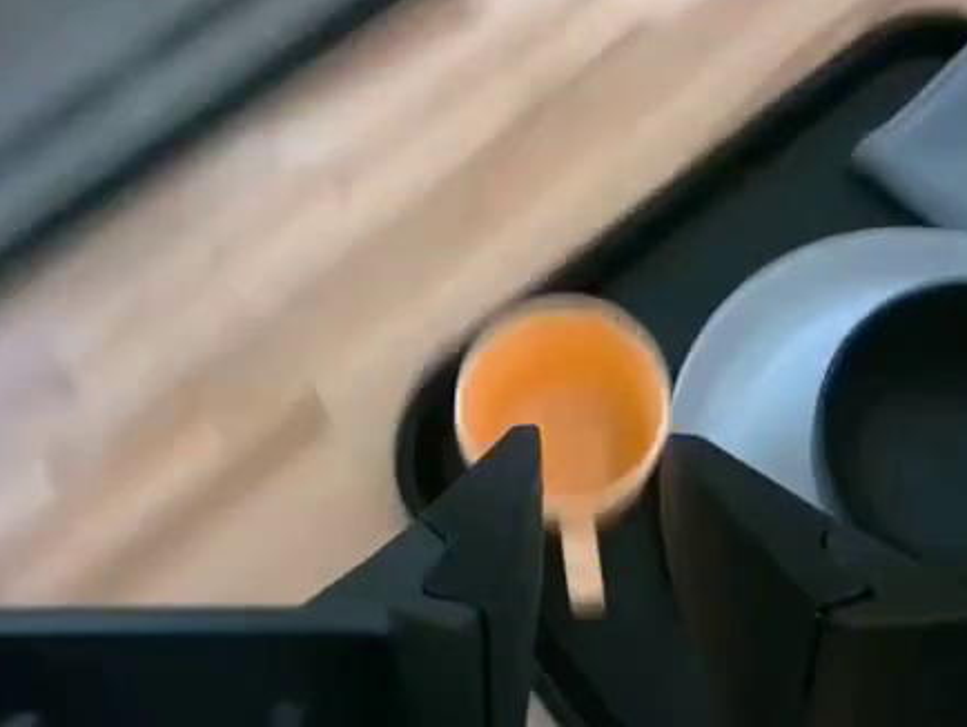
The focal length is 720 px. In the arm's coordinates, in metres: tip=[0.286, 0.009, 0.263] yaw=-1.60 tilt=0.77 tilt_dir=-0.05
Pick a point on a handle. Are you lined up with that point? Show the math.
Handle: pixel (578, 529)
Where the gripper would land if lowered vertically: (559, 577)
Gap right in the image: about 0.008 m
Gap up in the image: about 0.018 m
Image right, in the arm's axes = (cos(yaw), sin(yaw)) = (cos(-1.60), sin(-1.60)) = (-0.029, -1.000)
Image up, in the arm's axes = (-sin(yaw), cos(yaw)) = (1.000, -0.029)
Move = gap right * image right + gap up * image up = 0.008 * (-0.029, -1.000) + 0.018 * (1.000, -0.029) = (0.018, -0.009) m
Target = tip + move = (0.286, 0.009) + (0.018, -0.009) = (0.304, 0.000) m
Length of the move = sqrt(0.018^2 + (-0.009)^2) = 0.02012 m
Lined up (within 0.02 m)? 0.02012 >= 0.02, so no
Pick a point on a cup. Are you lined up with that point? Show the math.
Cup: pixel (562, 366)
Where the gripper would land if lowered vertically: (559, 577)
Gap right in the image: about 0.004 m
Gap up in the image: about 0.096 m
Image right, in the arm's axes = (cos(yaw), sin(yaw)) = (cos(-1.60), sin(-1.60)) = (-0.029, -1.000)
Image up, in the arm's axes = (-sin(yaw), cos(yaw)) = (1.000, -0.029)
Move = gap right * image right + gap up * image up = 0.004 * (-0.029, -1.000) + 0.096 * (1.000, -0.029) = (0.096, -0.007) m
Target = tip + move = (0.286, 0.009) + (0.096, -0.007) = (0.382, 0.002) m
Length of the move = sqrt(0.096^2 + (-0.007)^2) = 0.096 m
Lined up (within 0.02 m)? 0.096 >= 0.02, so no
